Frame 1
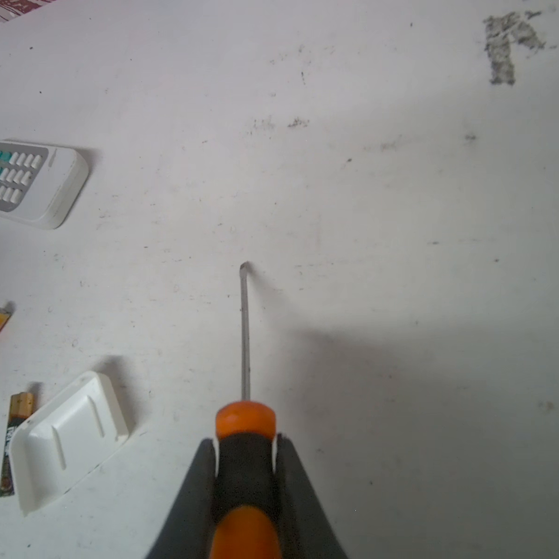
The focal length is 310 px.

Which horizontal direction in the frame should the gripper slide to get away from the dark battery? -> Right
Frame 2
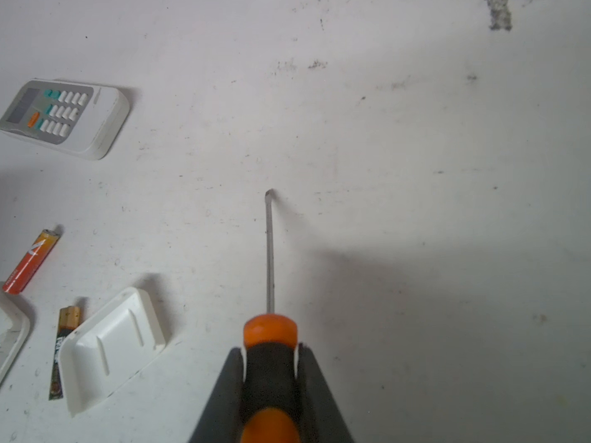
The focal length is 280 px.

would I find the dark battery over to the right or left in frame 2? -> Left
